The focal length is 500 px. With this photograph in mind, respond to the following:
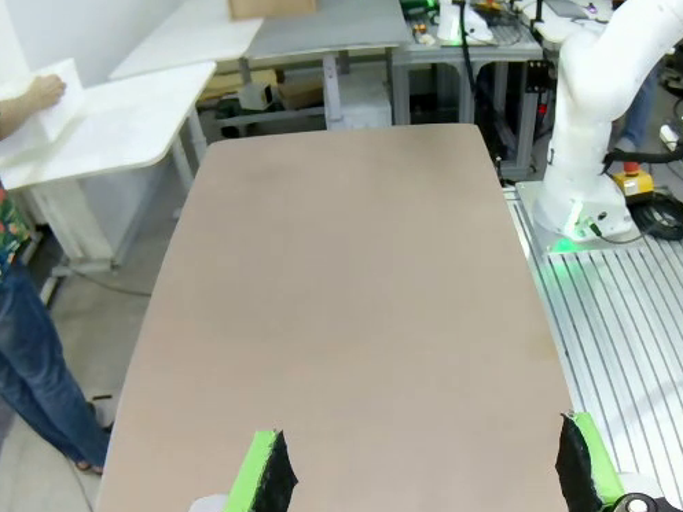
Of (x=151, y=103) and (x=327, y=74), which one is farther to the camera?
(x=327, y=74)

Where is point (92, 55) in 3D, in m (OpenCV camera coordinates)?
(-1.161, -0.940, 1.990)

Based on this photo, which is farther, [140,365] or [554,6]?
[554,6]

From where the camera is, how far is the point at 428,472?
516 millimetres

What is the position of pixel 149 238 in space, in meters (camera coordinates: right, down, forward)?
(-0.943, -0.096, 2.322)

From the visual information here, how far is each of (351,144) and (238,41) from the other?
1184mm

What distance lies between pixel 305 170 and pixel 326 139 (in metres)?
0.12

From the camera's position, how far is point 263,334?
2.254ft

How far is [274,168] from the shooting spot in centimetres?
99.2

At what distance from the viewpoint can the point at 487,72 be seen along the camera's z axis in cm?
245.9

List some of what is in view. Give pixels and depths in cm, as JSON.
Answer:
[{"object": "tabletop", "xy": [359, 304], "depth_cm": 71.0}]

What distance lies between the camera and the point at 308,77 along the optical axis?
2.27 metres

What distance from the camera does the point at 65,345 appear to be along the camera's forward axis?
187.5 cm

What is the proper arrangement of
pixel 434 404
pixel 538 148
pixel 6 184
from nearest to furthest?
1. pixel 434 404
2. pixel 6 184
3. pixel 538 148

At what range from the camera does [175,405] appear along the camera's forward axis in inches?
24.17

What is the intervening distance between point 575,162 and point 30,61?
186.4cm

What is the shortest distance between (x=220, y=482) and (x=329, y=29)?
5.866 ft

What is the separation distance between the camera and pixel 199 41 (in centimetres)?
199.8
